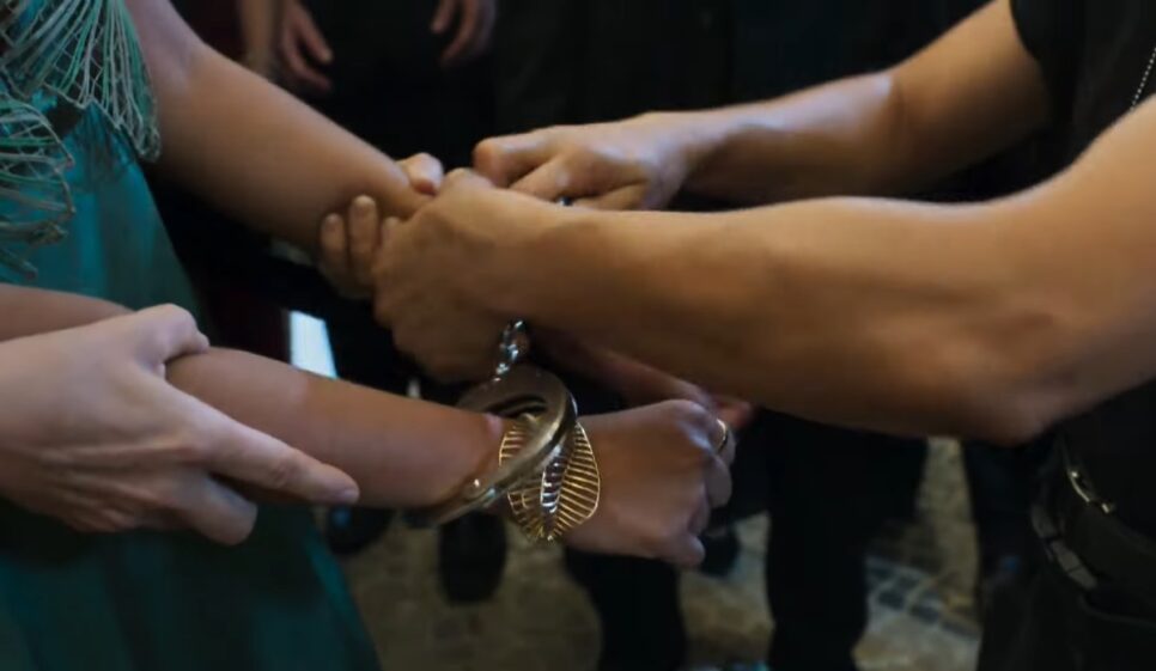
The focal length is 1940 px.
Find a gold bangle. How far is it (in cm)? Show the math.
Location: (559, 492)
Edge pixels: (527, 536), (592, 446)
Size in the image = sqrt((592 - 527)^2 + (536 - 446)^2) = 111 px
Physical size ≈ 6.0 cm
Depth = focal length * physical size / size in the image = 1940 * 6.0 / 111 = 104.9 cm
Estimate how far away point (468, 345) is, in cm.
106.8
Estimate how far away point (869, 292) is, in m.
0.876
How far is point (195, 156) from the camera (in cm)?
116.8
